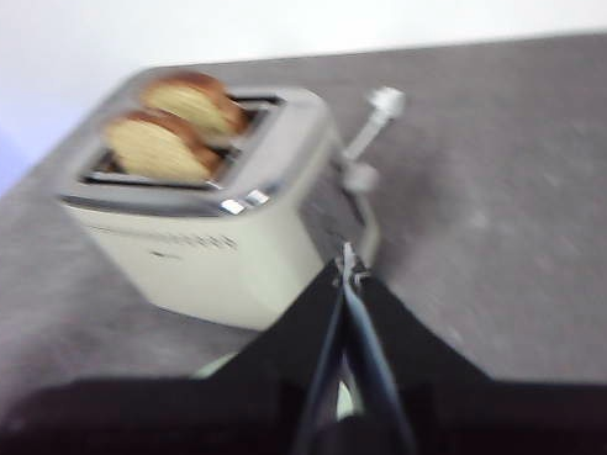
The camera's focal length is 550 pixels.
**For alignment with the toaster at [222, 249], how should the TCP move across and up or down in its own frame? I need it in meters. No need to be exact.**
Shift 0.10 m left and 0.15 m down.

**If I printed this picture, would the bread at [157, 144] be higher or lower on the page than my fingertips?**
The bread at [157, 144] is higher in the picture.

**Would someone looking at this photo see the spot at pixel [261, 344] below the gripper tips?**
Yes.

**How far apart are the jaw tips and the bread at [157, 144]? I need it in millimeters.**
371 mm, roughly.

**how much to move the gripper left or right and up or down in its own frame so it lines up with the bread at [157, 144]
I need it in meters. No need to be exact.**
It's 0.16 m left and 0.08 m down.

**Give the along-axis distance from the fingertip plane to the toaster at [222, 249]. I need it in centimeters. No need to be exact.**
Roughly 28 cm ahead of the tips.

